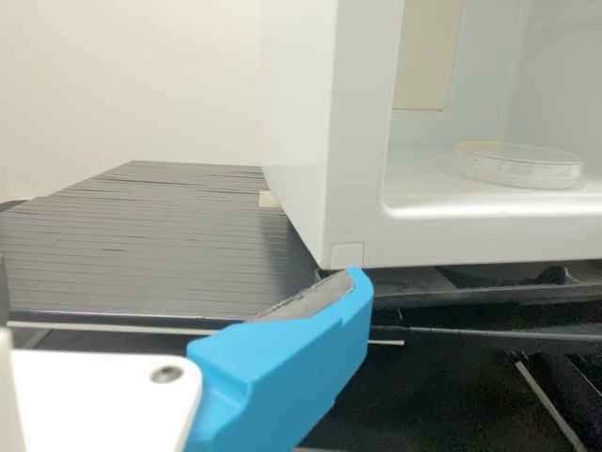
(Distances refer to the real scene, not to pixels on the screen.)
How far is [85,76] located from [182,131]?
0.251m

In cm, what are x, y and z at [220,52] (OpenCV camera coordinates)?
(-18.1, -39.0, 95.9)

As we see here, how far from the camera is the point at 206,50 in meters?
0.959

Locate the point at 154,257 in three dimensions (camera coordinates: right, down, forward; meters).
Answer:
(-0.122, 0.027, 0.355)

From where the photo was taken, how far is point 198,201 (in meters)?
0.517

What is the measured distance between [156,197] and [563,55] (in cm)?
48.3

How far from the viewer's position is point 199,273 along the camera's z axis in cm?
32.7

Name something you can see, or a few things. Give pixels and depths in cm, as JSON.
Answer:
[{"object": "dish", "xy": [517, 168], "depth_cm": 30.2}]

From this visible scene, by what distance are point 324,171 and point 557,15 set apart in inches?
15.18

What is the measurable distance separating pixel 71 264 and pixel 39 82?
86.9 centimetres

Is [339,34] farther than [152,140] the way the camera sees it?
No

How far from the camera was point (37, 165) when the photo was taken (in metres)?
1.055

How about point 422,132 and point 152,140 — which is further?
point 152,140

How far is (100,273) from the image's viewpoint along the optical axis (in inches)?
12.71

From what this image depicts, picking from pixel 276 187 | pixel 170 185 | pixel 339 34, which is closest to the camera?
pixel 339 34

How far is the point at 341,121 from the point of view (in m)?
0.214

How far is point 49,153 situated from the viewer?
3.429ft

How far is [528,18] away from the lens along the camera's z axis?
1.560 feet
